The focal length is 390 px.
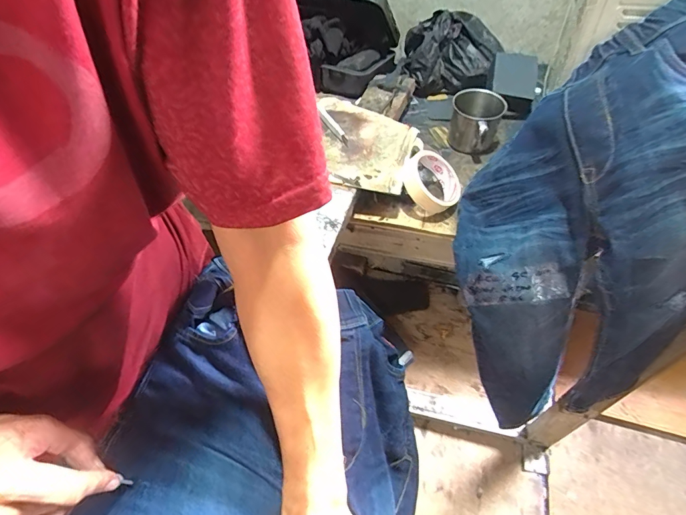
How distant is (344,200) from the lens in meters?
0.535

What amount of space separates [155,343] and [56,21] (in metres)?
0.323

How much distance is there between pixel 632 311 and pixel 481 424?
81.6 cm

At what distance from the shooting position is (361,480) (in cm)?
41.3

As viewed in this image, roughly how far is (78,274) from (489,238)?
17.70 inches

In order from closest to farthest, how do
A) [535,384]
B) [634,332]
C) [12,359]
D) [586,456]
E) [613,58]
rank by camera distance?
[12,359]
[613,58]
[634,332]
[535,384]
[586,456]

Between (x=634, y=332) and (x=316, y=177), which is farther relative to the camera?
(x=634, y=332)

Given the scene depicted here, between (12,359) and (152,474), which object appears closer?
(12,359)

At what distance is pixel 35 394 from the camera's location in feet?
1.015

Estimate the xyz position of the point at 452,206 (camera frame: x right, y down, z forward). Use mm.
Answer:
(162, -75, 575)

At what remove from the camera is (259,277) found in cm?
28.4

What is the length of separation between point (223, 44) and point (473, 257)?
0.403 meters

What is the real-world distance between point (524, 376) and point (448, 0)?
78.4cm

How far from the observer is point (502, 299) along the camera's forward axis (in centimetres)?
49.4

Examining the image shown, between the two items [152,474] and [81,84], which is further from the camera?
[152,474]

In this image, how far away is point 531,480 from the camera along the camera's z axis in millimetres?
1093

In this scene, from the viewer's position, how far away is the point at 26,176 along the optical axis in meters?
0.187

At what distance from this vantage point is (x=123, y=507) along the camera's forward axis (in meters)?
0.333

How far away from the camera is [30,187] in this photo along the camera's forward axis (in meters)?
0.191

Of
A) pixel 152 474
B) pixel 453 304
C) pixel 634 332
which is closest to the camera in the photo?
pixel 152 474

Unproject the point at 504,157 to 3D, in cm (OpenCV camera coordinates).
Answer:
(20.3, -12.6, 48.9)

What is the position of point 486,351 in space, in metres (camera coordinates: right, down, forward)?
(0.214, 0.140, 0.578)

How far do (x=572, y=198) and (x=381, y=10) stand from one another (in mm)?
505
